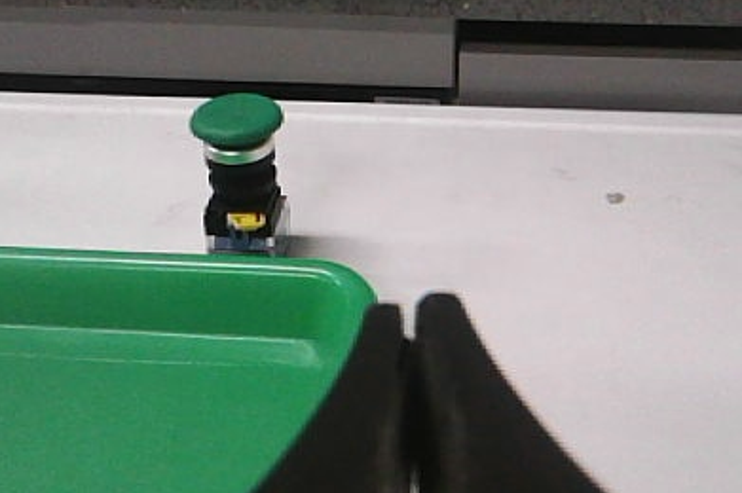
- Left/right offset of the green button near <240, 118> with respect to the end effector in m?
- left: 0.073 m
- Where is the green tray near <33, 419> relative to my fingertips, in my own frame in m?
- left: 0.139 m, down: 0.152 m and forward: 0.181 m
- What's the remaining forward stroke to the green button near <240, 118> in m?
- 0.262 m
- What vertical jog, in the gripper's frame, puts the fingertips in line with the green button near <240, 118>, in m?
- down: 0.066 m
